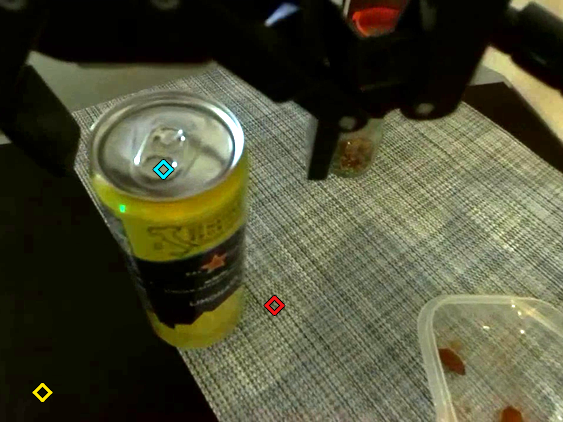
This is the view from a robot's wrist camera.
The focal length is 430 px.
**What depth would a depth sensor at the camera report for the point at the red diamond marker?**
0.275 meters

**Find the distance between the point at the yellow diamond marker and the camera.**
0.229 meters

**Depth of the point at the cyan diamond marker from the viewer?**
0.162 meters

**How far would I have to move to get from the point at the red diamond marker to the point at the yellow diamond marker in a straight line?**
0.137 meters

